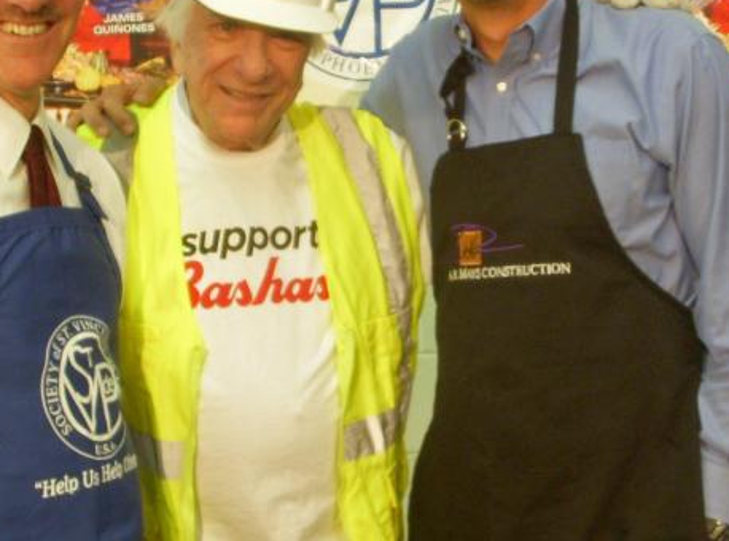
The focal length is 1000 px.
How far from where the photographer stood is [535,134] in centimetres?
146

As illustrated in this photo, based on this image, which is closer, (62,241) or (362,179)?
(62,241)

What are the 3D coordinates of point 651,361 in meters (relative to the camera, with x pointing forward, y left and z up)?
(1.40, -0.41, -0.13)

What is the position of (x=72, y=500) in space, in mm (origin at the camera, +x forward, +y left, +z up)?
(1197, 343, -271)

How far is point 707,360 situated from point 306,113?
72cm

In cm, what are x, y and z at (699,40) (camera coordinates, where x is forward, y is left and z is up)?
(141, -48, 33)

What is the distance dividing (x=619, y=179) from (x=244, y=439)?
646 mm

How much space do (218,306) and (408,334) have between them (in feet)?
1.04

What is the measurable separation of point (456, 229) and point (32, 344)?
0.62m

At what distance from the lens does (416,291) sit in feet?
5.26

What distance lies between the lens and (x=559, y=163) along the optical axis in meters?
1.41

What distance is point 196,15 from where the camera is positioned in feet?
4.90

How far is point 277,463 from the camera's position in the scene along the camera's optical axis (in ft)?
4.65

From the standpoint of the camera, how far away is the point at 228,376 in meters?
1.41

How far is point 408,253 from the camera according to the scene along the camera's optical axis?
1.57 metres

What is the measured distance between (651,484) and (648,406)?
0.37ft

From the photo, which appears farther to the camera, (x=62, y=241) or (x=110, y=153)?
(x=110, y=153)

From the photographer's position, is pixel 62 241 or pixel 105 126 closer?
pixel 62 241

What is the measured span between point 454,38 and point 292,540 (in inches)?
32.4

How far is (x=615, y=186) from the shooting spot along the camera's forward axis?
1.40 meters

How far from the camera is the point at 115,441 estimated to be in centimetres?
127
